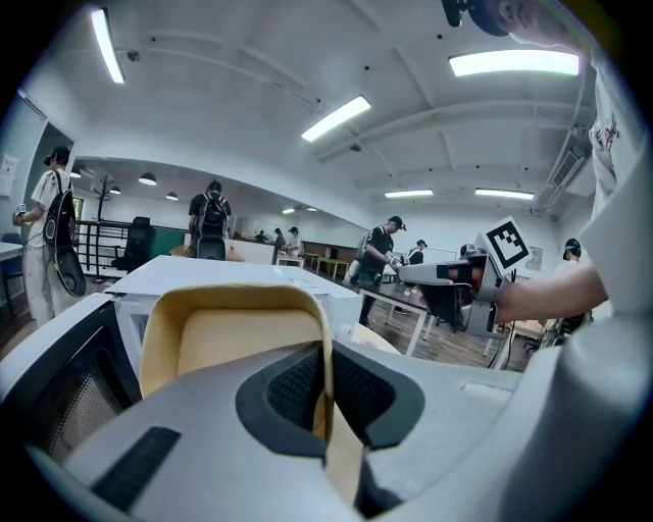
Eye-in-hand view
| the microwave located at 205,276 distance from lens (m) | 0.28 |
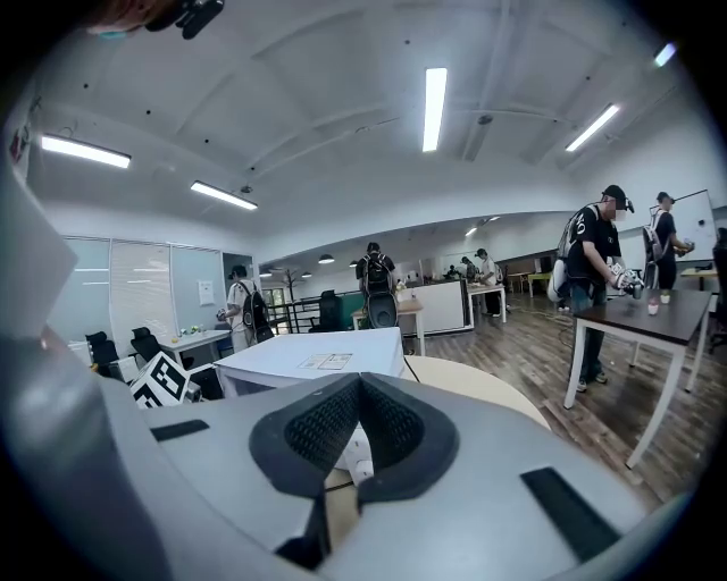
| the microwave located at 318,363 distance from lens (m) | 0.32 |
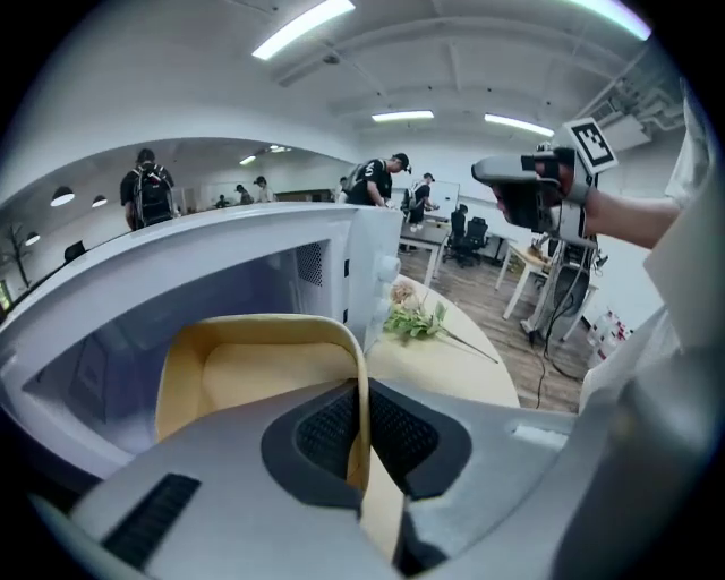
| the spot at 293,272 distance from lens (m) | 0.23 |
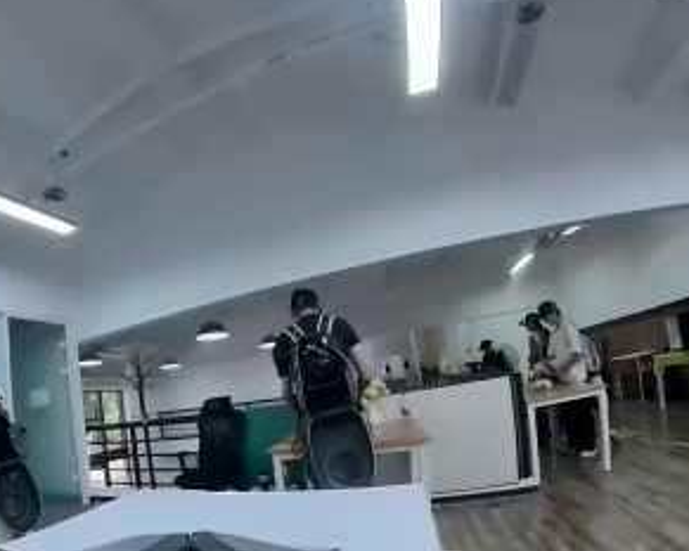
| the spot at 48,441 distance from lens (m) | 2.99 |
